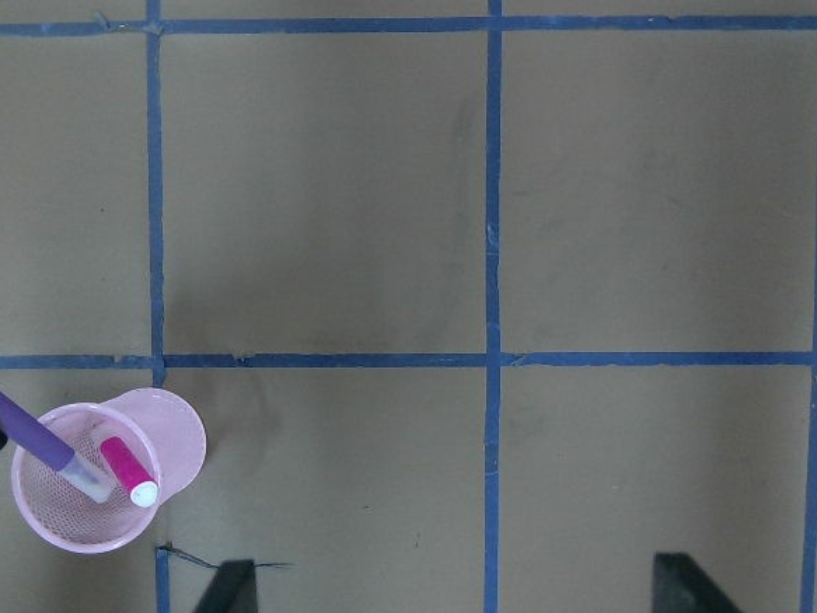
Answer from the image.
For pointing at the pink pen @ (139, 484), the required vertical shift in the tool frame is down.
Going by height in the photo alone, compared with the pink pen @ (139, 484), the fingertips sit lower.
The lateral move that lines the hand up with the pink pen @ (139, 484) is 16 centimetres left.
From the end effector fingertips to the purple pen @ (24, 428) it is 29 centimetres.
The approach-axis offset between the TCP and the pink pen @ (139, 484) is 21 centimetres.
